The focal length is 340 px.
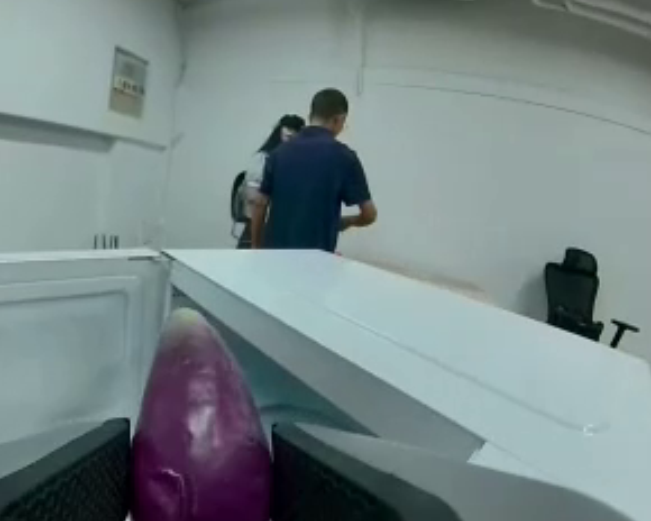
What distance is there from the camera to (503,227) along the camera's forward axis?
9.022ft

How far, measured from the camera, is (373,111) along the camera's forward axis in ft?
9.028

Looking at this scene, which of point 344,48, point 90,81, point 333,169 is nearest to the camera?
point 333,169

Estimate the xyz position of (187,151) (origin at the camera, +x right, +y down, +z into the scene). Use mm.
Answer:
(-1309, -1098, 3061)

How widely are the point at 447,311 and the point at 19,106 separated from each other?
2479 millimetres

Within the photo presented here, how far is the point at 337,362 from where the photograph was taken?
0.627ft

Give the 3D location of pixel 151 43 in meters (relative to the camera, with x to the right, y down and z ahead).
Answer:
(-1.425, -2.001, 2.454)

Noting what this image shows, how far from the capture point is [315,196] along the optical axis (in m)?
1.503

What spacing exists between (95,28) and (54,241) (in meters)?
1.726

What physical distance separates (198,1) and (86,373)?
3.760m

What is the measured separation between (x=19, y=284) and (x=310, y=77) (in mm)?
3013

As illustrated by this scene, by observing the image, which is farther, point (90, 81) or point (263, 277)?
point (90, 81)

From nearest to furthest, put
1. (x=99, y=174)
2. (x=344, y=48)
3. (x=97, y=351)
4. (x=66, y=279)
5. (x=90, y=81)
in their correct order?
(x=66, y=279), (x=97, y=351), (x=90, y=81), (x=99, y=174), (x=344, y=48)

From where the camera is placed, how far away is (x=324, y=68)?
2.740 meters

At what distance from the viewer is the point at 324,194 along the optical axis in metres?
1.507

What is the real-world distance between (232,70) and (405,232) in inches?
83.09

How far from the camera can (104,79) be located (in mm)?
2060

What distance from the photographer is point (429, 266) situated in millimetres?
2901

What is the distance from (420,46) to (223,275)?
9.857 ft

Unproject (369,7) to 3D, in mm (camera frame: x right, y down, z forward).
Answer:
(501, -2075, 2576)

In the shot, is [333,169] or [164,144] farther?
[164,144]

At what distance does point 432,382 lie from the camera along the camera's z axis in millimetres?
181

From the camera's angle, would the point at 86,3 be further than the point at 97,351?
Yes
